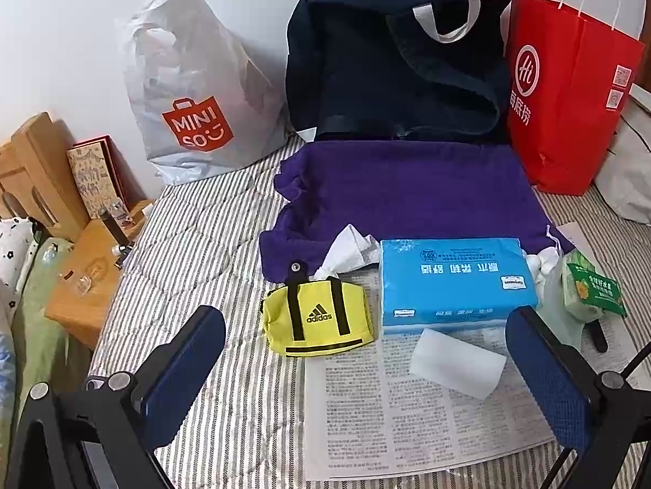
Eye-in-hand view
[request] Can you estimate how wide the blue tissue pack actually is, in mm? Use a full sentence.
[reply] The real-world width of the blue tissue pack is close to 92 millimeters.
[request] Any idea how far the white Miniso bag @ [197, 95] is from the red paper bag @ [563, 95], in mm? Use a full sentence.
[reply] From the white Miniso bag @ [197, 95] to the red paper bag @ [563, 95] it is 489 millimeters.
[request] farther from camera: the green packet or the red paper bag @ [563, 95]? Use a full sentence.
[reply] Out of the green packet and the red paper bag @ [563, 95], the one further from the camera is the red paper bag.
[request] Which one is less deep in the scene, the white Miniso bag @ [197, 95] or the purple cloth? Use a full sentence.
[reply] Of the white Miniso bag @ [197, 95] and the purple cloth, the camera is closer to the white Miniso bag.
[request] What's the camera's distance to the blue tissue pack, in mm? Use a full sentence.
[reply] By my estimate, the blue tissue pack is 307 millimeters from the camera.
